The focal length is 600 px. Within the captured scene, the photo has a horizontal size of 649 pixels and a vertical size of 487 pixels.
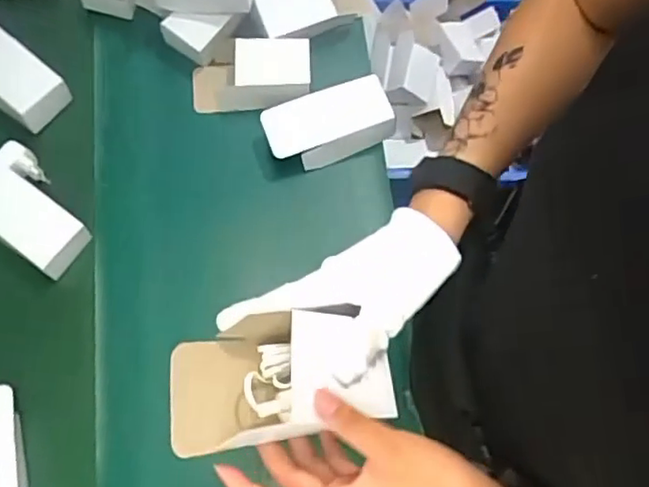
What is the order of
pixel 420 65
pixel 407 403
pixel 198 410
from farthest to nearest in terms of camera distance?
1. pixel 420 65
2. pixel 407 403
3. pixel 198 410

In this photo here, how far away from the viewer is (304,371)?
367 mm

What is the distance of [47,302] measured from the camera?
71.2 centimetres

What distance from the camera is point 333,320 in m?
0.384

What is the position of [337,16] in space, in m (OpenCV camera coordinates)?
(0.015, -0.273, 0.728)

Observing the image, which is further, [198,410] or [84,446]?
[84,446]

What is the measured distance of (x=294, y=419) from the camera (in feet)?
1.180

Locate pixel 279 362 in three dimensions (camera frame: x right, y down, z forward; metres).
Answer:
(-0.028, 0.073, 0.370)

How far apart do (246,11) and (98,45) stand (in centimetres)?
21.6

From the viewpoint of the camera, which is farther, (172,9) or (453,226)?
(172,9)

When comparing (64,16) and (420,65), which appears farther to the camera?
(420,65)

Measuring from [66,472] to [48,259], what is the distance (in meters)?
0.270

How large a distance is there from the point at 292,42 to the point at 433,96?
43.3cm

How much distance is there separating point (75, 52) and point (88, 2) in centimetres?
6.6

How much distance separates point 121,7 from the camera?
29.83 inches

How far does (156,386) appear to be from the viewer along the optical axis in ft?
2.427

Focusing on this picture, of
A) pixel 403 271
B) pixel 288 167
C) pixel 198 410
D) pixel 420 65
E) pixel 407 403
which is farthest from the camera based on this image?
pixel 420 65

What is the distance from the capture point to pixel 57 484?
699 mm

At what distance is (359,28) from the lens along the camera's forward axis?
31.05 inches

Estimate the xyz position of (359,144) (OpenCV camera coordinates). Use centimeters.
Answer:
(4.0, -11.5, 70.0)

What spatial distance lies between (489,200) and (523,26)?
12.4cm

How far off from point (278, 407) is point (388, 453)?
0.226 feet

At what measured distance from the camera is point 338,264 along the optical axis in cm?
40.5
